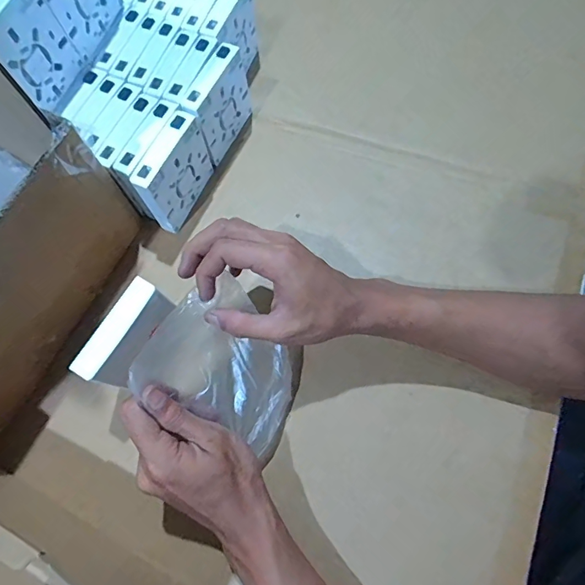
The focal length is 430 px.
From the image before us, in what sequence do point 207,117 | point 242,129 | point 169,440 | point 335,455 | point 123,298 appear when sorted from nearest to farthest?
point 169,440 < point 123,298 < point 335,455 < point 207,117 < point 242,129

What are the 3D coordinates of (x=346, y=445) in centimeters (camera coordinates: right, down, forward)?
(4.8, 13.5, 38.0)

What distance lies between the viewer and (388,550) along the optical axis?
0.352m

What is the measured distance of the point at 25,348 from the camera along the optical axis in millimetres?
376

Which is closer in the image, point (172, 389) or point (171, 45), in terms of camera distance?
point (172, 389)

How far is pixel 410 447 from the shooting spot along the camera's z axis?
37.8cm

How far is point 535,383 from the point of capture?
0.361 m

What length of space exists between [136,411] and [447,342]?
23.8 centimetres

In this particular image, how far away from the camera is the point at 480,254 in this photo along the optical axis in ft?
1.412

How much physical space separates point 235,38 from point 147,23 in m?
0.092

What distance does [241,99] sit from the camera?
47.4cm

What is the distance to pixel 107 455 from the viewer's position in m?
0.383

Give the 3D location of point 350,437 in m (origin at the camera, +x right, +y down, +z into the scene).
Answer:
(0.051, 0.128, 0.382)

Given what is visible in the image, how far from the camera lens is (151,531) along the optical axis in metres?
0.361

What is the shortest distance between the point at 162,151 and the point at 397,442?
33.3 centimetres

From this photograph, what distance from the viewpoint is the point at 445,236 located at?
438 mm

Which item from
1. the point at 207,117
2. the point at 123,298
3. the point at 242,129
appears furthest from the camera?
the point at 242,129

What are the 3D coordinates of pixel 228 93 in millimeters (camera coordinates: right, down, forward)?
(-67, -206, 448)

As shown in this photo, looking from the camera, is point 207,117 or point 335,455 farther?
point 207,117

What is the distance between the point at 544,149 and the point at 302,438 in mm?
390

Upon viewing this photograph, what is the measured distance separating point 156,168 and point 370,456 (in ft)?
1.038

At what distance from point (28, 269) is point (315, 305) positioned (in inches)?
8.98
